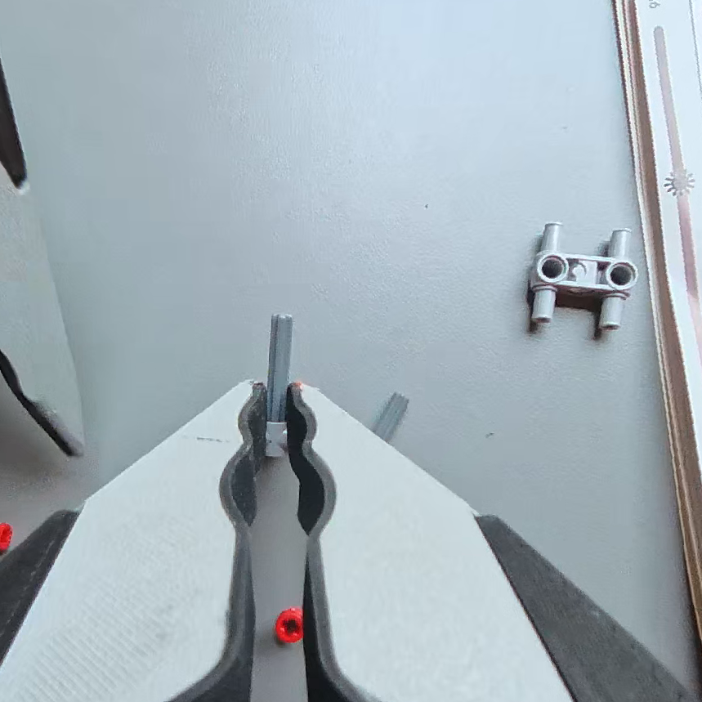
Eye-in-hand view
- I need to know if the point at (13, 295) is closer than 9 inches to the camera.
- Yes
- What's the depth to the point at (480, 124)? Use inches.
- 7.4 inches
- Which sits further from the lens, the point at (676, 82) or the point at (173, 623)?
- The point at (676, 82)
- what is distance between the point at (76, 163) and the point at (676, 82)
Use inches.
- 6.1 inches
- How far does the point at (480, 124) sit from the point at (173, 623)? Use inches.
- 6.1 inches
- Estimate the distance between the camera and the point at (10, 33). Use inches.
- 7.6 inches
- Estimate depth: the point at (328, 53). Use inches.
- 7.5 inches
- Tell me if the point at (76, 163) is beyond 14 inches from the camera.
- No
